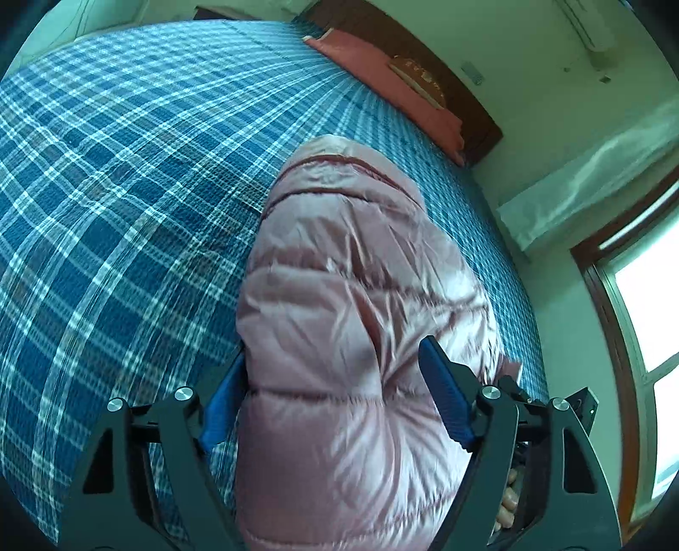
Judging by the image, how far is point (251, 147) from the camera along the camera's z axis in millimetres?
256

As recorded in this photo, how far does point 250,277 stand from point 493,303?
572 millimetres

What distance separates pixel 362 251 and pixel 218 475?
153 mm

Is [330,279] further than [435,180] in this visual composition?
No

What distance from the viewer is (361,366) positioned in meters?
0.11

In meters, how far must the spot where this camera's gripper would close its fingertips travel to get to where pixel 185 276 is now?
0.11

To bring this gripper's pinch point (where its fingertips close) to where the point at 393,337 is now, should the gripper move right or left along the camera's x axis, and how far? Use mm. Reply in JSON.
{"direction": "right", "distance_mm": 26}

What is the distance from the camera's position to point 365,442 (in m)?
0.09

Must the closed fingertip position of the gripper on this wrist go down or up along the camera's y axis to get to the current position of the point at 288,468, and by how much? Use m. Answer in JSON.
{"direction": "down", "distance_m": 0.037}

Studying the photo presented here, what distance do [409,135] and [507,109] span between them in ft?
4.25

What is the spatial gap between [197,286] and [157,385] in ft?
0.23

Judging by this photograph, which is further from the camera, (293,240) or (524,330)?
(524,330)

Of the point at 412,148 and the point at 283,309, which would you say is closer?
the point at 283,309

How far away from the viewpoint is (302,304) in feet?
0.37

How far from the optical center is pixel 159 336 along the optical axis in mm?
126

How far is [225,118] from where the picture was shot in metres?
0.25

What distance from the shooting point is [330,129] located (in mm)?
412

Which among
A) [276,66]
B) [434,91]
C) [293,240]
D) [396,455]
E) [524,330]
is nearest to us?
[396,455]

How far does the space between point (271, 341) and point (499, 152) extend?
202.0cm

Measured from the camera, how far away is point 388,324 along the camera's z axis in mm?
124

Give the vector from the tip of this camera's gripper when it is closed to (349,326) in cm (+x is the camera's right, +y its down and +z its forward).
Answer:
(0.5, -1.4, -1.8)

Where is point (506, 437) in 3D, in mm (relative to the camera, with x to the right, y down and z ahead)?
(46, 44, 52)

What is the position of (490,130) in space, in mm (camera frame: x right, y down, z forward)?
(1067, -1037, 1432)

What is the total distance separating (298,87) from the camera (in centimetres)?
43.8

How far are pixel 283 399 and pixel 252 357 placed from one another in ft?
0.07

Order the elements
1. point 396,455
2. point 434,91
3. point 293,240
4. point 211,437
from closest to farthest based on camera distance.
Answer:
point 211,437, point 396,455, point 293,240, point 434,91

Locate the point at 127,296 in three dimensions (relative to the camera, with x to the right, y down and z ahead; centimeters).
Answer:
(-12.7, 1.2, 12.0)
